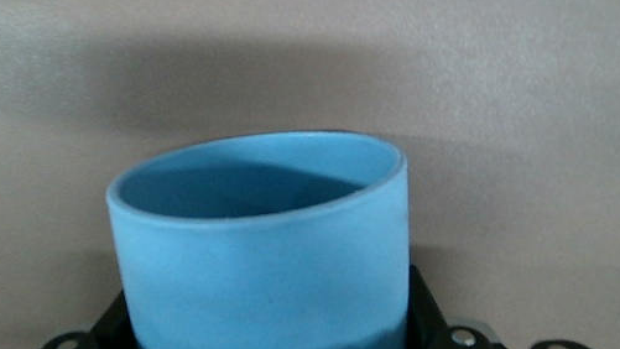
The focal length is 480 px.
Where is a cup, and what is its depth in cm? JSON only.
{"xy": [262, 244], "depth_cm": 9.7}
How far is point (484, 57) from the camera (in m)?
0.159
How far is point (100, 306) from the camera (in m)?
0.173
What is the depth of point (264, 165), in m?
0.164
